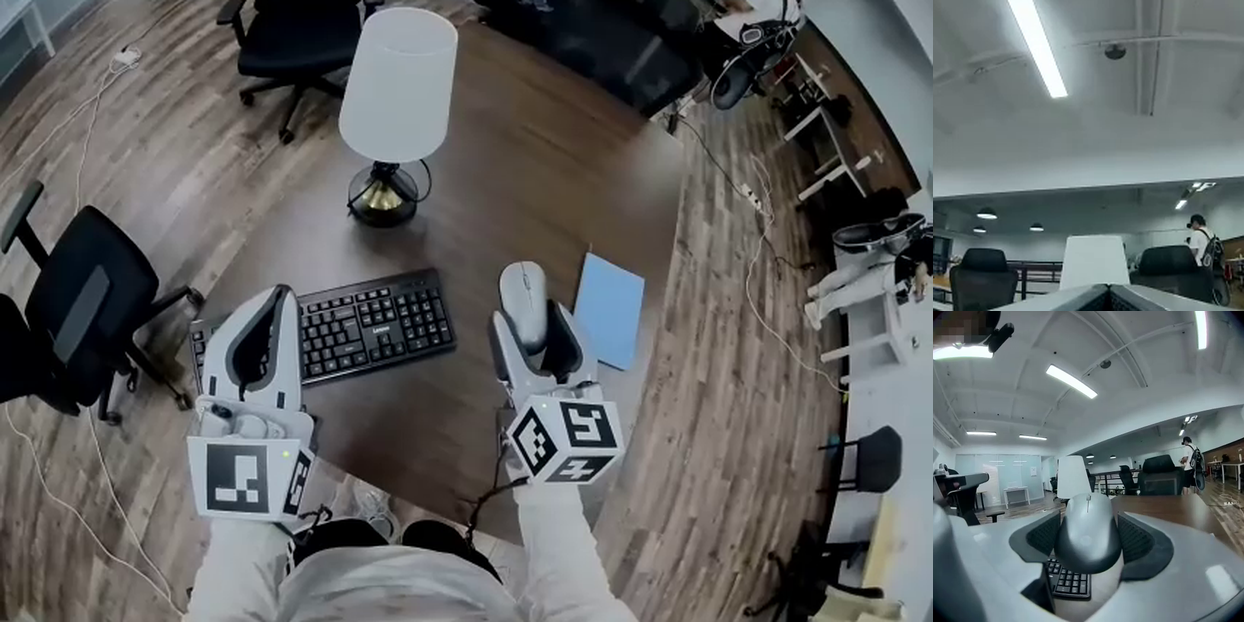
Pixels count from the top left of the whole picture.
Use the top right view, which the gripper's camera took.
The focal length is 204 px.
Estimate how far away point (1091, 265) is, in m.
0.37
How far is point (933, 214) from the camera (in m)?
4.80
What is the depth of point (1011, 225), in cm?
533.4
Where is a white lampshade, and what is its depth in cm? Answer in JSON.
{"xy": [1091, 258], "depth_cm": 37.2}
